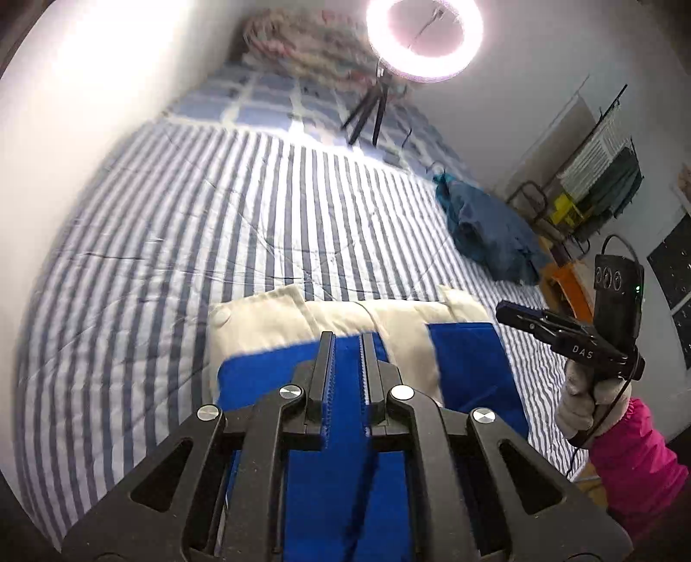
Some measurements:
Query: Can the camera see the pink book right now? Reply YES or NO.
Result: NO
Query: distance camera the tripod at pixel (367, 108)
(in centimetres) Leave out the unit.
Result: 55
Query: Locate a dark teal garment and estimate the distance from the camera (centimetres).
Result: (488, 233), 47 cm
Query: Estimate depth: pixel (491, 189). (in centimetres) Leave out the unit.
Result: 217
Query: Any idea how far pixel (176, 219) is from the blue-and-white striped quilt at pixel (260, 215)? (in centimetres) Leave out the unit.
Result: 11
